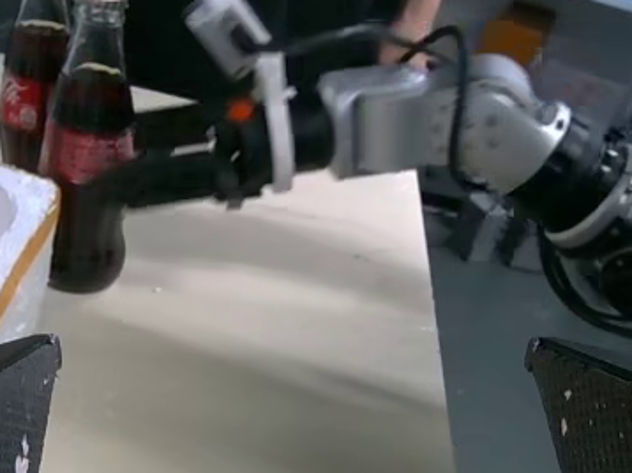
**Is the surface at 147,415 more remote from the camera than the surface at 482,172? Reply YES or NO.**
NO

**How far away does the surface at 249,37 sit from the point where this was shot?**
About 0.399 metres from the camera.

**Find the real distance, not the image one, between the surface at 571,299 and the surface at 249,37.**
I get 0.256 metres.

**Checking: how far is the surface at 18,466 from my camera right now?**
It's 0.077 metres away.

